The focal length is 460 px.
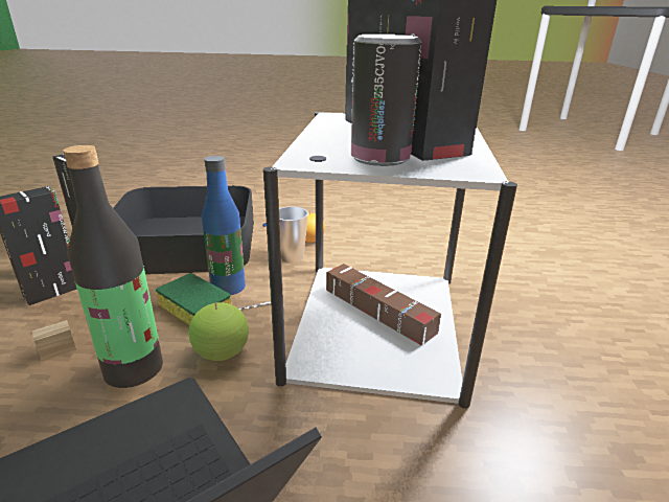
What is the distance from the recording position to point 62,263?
2.477 feet

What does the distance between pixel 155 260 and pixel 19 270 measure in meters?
0.20

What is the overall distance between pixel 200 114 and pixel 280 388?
5.860 feet

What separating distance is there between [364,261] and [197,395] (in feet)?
1.41

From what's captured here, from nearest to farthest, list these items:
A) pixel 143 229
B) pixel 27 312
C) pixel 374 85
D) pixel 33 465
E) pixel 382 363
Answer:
1. pixel 374 85
2. pixel 33 465
3. pixel 382 363
4. pixel 27 312
5. pixel 143 229

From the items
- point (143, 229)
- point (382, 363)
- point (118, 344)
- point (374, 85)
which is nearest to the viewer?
point (374, 85)

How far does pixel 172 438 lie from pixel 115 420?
7.8cm

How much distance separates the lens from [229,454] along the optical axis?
0.49 metres

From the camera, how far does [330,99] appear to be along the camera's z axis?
2484mm

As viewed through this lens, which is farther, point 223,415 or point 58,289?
point 58,289

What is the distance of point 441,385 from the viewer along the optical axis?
0.59 meters

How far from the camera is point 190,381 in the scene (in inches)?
22.94

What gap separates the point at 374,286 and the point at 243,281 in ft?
0.76

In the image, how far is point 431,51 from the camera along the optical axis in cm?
45.0

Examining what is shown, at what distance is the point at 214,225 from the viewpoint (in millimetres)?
716

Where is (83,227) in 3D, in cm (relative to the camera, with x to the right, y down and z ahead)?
(-27.4, -2.6, 49.7)

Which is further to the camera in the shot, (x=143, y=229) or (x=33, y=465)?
(x=143, y=229)

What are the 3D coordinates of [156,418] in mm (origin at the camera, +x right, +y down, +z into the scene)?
(-207, 195, 529)

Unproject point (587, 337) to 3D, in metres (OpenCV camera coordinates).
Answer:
(0.387, 0.132, 0.695)

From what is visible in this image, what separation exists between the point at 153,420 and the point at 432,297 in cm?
46.2

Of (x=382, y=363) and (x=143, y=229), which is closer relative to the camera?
(x=382, y=363)

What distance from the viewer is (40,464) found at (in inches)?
18.64

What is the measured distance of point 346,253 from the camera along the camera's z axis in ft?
3.02
